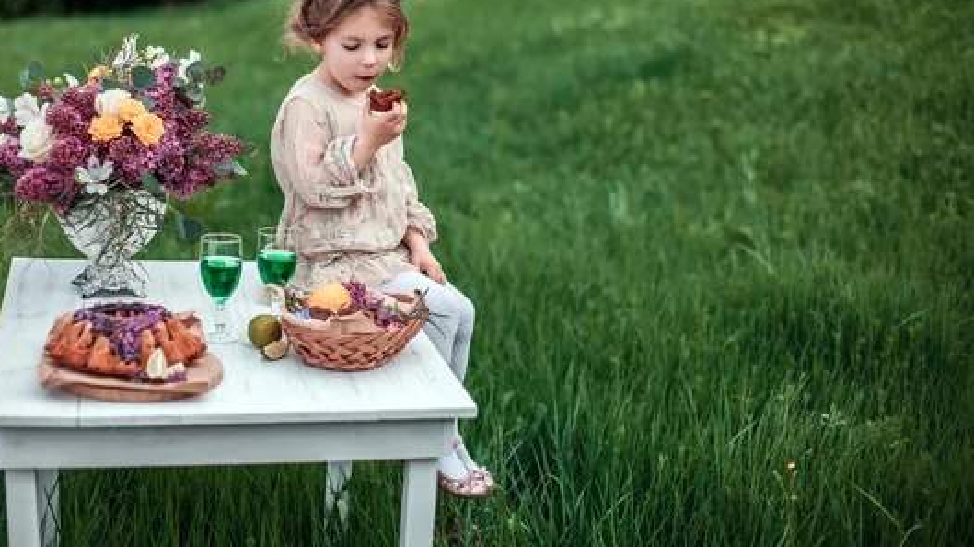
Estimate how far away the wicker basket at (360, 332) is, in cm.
263.7
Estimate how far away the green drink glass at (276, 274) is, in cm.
292.6
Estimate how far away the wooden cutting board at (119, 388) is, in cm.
242.0
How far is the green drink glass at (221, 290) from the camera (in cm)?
283.4
